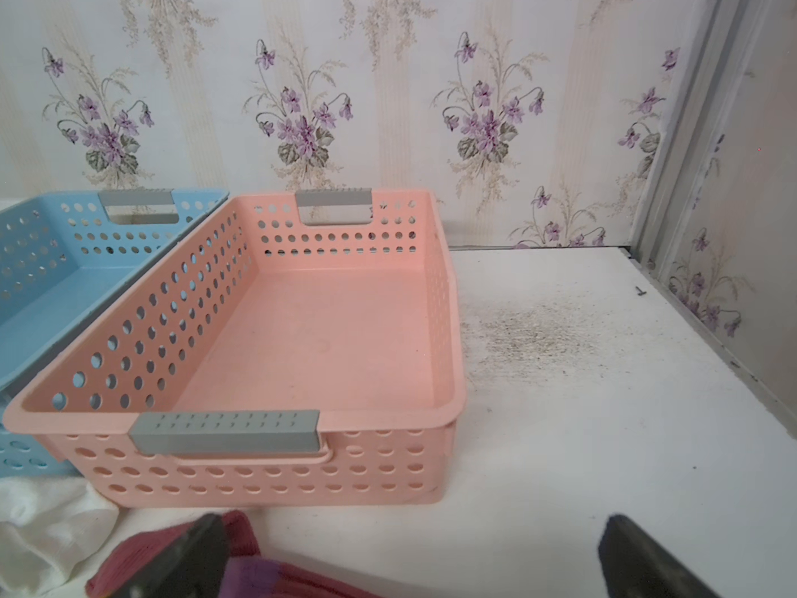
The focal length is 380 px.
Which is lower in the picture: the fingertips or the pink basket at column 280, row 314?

In the picture, the fingertips appear lower than the pink basket at column 280, row 314.

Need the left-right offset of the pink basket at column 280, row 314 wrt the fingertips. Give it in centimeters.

To line the gripper up with the pink basket at column 280, row 314, it needs to move 12.3 centimeters left.

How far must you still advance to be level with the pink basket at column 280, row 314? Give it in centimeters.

For the fingertips to be even with the pink basket at column 280, row 314, the arm must advance 26.5 centimeters.

